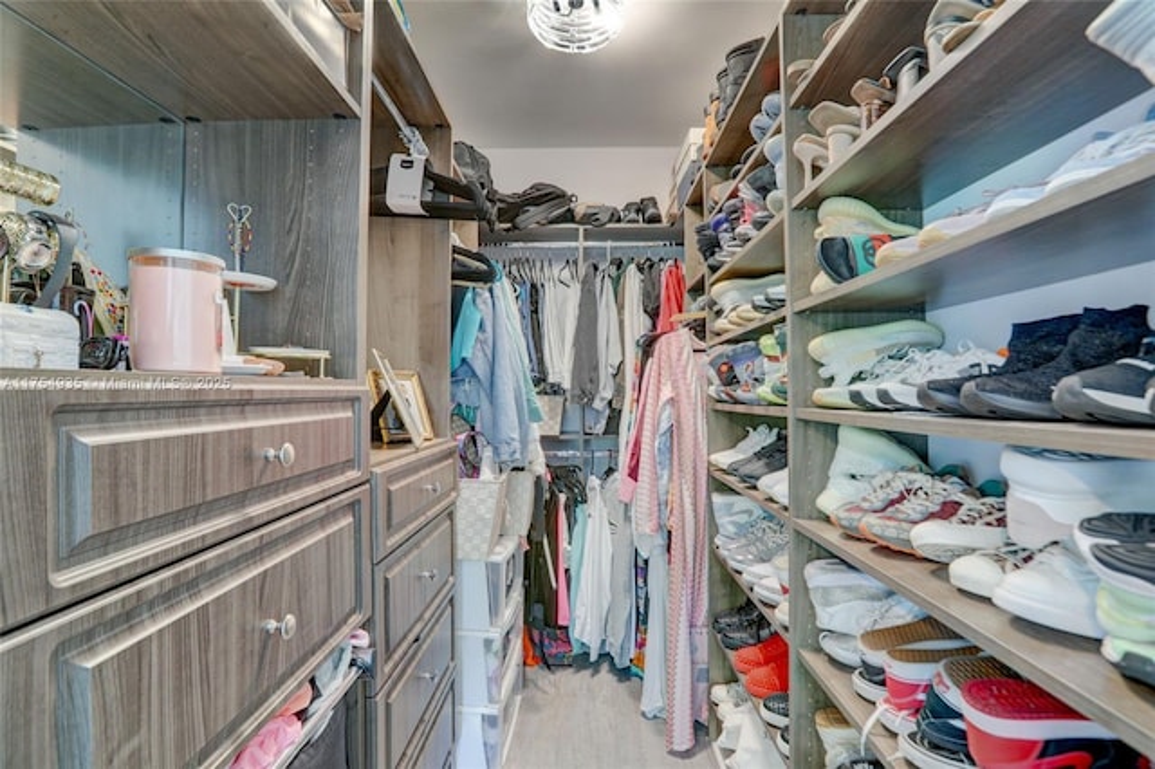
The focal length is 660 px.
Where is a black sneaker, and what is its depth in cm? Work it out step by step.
Pixel: (1074, 358)
Edges: (975, 414), (1146, 315)
Span in the image = sqrt((1146 - 975)^2 + (414 - 315)^2) = 198 px
Real span: about 22.6 cm
Distance = focal length * real span / span in the image = 660 * 22.6 / 198 = 75.3 cm
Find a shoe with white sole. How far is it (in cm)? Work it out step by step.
Pixel: (868, 347)
Edges: (816, 360), (941, 329)
Span in the image = sqrt((941 - 816)^2 + (360 - 329)^2) = 129 px
Real span: about 23.6 cm
Distance = focal length * real span / span in the image = 660 * 23.6 / 129 = 120.7 cm
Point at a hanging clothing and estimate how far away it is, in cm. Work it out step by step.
Pixel: (683, 520)
Edges: (665, 336), (686, 748)
Span in the image = sqrt((686 - 665)^2 + (748 - 336)^2) = 413 px
Real span: about 136.2 cm
Distance = focal length * real span / span in the image = 660 * 136.2 / 413 = 217.7 cm
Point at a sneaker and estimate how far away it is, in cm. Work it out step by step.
Pixel: (1016, 361)
Edges: (924, 407), (1081, 316)
Span in the image = sqrt((1081 - 924)^2 + (407 - 316)^2) = 181 px
Real span: about 23.2 cm
Distance = focal length * real span / span in the image = 660 * 23.2 / 181 = 84.6 cm
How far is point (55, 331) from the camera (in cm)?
62.5
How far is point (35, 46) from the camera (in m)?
0.839
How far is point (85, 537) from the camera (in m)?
0.571
